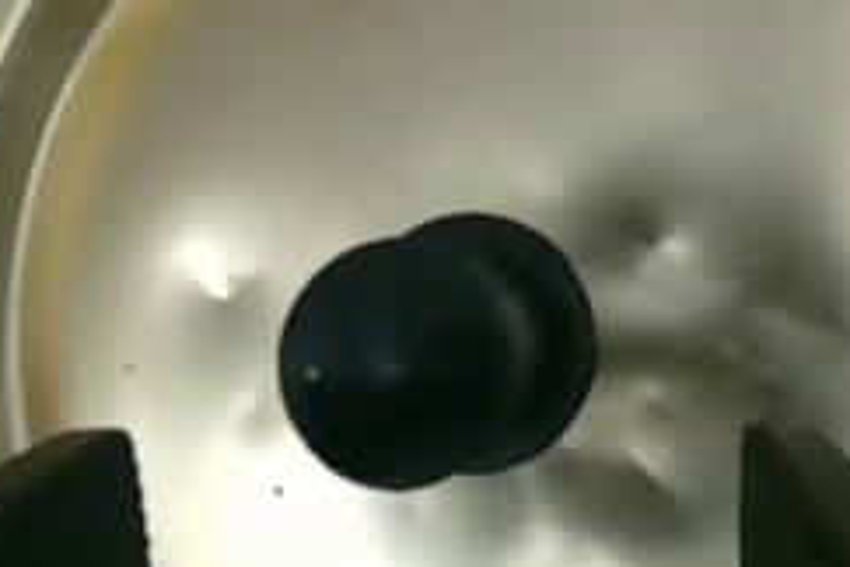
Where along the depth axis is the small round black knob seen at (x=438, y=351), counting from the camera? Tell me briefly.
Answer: Measured from the camera, the small round black knob seen at (x=438, y=351) is 12.9 centimeters away.
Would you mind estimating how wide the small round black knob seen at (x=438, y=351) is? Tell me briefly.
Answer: The breadth of the small round black knob seen at (x=438, y=351) is about 3.4 centimeters.
